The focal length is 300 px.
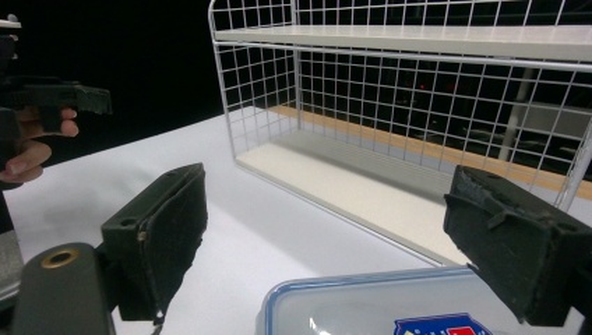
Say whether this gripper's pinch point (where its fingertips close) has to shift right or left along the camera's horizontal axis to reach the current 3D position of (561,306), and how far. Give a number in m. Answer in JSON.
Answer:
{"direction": "right", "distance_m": 0.047}

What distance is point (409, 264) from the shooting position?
0.961ft

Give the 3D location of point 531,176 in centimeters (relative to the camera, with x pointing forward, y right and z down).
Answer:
(41.3, 32.4, 1.3)

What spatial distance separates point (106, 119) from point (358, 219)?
0.589 meters

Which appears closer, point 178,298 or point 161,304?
point 161,304

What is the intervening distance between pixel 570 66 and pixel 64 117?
1.421 feet

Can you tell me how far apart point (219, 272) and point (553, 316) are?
0.896ft

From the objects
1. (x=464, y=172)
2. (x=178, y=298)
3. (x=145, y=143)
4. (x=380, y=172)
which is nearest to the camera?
(x=464, y=172)

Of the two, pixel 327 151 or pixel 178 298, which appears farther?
pixel 327 151

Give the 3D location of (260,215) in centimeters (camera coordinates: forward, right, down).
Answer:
(37.3, -4.3, 6.0)

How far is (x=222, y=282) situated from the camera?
0.283 metres

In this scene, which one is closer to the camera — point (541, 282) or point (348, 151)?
point (541, 282)

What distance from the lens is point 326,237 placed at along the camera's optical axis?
33.3 cm

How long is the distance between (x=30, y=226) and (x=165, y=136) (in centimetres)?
29.6

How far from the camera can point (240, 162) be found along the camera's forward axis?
48.1 centimetres

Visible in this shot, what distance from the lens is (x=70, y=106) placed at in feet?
1.055

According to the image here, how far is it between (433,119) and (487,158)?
0.098m

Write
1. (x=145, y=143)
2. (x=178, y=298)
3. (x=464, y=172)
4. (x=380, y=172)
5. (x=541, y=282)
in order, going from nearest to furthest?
(x=541, y=282) < (x=464, y=172) < (x=178, y=298) < (x=380, y=172) < (x=145, y=143)

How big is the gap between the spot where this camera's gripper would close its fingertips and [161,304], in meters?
0.064

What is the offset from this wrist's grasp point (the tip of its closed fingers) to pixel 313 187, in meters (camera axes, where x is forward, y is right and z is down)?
(0.288, 0.015, 0.020)

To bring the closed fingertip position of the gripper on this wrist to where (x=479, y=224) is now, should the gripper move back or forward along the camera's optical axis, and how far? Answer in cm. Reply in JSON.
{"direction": "back", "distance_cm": 3.4}

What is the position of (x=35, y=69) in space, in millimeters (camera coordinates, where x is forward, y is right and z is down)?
(545, -470, -178)

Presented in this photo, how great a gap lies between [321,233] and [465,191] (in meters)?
0.264

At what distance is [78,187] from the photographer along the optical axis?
0.450m

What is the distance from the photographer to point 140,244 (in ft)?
0.201

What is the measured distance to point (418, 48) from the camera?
0.232m

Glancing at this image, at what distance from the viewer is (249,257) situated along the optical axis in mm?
311
